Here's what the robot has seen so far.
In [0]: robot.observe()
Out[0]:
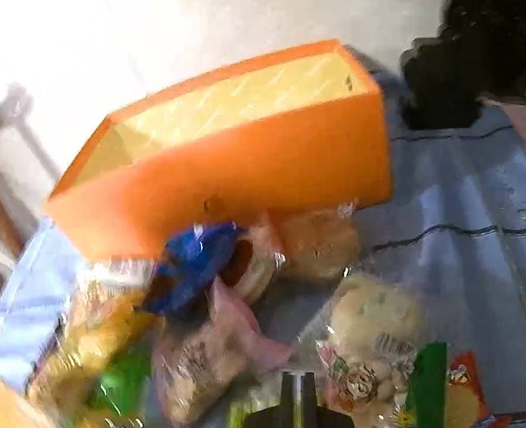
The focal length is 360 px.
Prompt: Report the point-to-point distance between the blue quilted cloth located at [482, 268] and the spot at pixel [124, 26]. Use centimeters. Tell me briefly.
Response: Looks like 56.9 centimeters.

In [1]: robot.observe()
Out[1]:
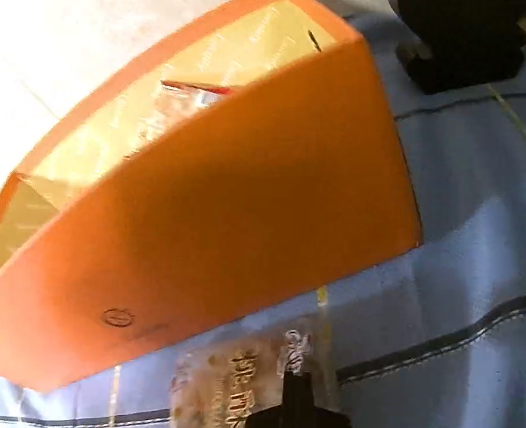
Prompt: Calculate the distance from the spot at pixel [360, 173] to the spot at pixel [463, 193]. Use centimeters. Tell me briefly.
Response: Straight line: 8.0 centimeters.

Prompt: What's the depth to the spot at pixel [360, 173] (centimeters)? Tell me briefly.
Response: About 13.5 centimeters from the camera.

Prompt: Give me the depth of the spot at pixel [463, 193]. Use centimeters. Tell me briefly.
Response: Roughly 17.5 centimeters from the viewpoint.

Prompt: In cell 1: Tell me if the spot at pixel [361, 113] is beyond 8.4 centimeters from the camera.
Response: yep

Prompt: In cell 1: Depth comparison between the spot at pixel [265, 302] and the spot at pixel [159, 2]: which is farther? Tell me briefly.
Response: The spot at pixel [159, 2], I'd say.

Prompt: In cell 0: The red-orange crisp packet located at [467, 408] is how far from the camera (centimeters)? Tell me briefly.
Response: 16.4 centimeters, roughly.

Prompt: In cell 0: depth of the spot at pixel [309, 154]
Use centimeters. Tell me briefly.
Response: 30.4 centimeters.

